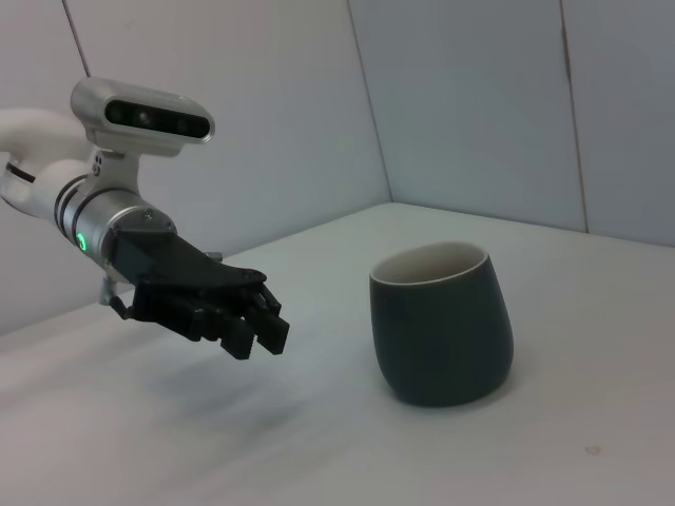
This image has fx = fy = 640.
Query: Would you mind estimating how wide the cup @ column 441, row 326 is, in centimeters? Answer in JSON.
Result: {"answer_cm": 9.3}
